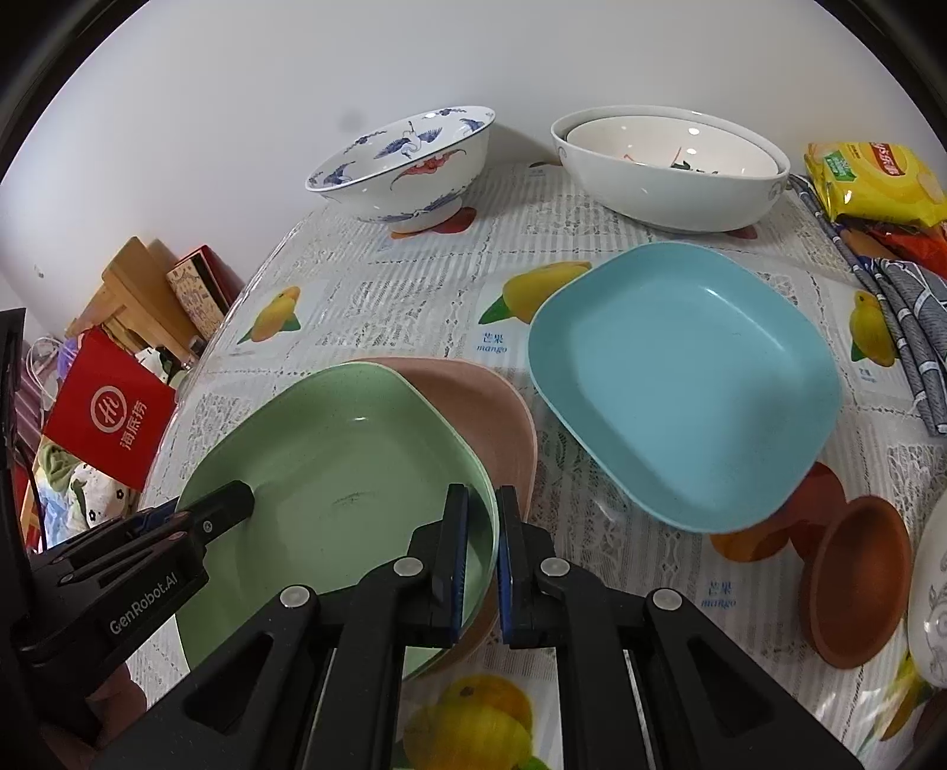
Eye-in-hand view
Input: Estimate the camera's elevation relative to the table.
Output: It's 154 millimeters up.
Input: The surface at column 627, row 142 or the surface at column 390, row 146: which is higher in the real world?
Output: The surface at column 390, row 146 is higher.
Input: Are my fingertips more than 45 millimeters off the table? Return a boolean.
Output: false
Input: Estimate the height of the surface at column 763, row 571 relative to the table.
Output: It's 0 millimeters up.
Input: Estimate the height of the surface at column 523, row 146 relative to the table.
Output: Its height is 19 millimeters.
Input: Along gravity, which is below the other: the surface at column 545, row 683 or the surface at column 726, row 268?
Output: It's the surface at column 545, row 683.
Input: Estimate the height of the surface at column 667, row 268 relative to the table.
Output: It's 20 millimeters up.
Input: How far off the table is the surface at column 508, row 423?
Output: It's 21 millimeters up.
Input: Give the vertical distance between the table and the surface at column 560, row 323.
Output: It's 19 millimeters up.
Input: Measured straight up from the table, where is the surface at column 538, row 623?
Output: Its height is 75 millimeters.
